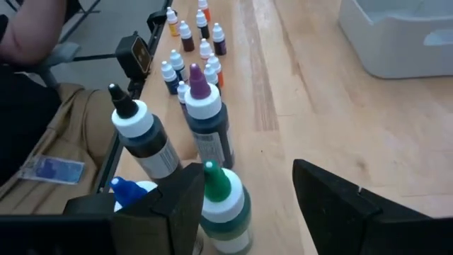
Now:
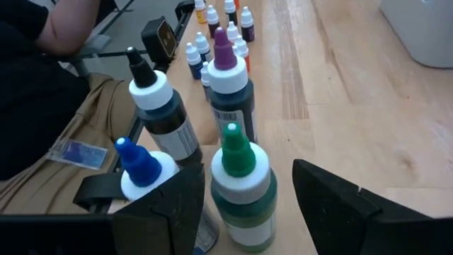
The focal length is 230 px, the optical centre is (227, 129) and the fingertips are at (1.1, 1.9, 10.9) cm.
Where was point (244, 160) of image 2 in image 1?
[221, 189]
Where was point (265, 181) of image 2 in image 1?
[239, 203]
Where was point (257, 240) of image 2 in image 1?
[238, 247]
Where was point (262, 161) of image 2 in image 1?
[237, 185]
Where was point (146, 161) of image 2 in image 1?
[137, 193]
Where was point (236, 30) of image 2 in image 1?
[208, 47]
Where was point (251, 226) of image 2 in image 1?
[231, 238]
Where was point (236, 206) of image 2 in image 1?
[217, 224]
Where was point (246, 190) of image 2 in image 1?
[224, 211]
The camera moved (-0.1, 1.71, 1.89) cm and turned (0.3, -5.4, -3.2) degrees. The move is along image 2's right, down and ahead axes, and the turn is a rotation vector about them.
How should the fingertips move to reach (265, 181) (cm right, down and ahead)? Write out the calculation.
In image 1: (239, 203)
Lens distortion: small
Corrected for the turn = (239, 203) rotated by (-0.3, 5.4, 3.2) degrees = (257, 206)
Disparity in y = 206 - 181 = 25 px
Pixels from centre = 206 - 129 = 77 px
Depth = (focal length * move down - pixels from centre * move ahead) / disparity = (230 * 1.71 - 77 * 1.89) / 25 = (393.3 - 145.53) / 25 = 247.77 / 25 = 9.9 cm
Right of the camera = (x - centre x) * depth / focal length = (265 - 227) * 9.9 / 230 = 1.6 cm
Down from the camera = (y - centre y) * depth / focal length = (181 - 129) * 9.9 / 230 = 2.2 cm
Offset = (right, down, depth) - fingertips = (1.6, 2.2, 9.9) - (1.1, 1.9, 10.9) = (0.5, 0.3, -1.0) cm
Is that point where the fingertips would close? yes
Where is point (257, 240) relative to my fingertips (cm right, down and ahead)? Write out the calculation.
In image 1: (238, 247)
Lens distortion: small, but the shift is too small to rely on once the turn is undone
Depth ≈ 14.5 cm
Right of the camera = (x - centre x) * depth / focal length = (257 - 227) * 14.5 / 230 = 1.9 cm
Down from the camera = (y - centre y) * depth / focal length = (240 - 129) * 14.5 / 230 = 7.0 cm
Offset = (right, down, depth) - fingertips = (1.9, 7.0, 14.5) - (1.1, 1.9, 10.9) = (0.8, 5.1, 3.6) cm
Is that point where the fingertips would close? no
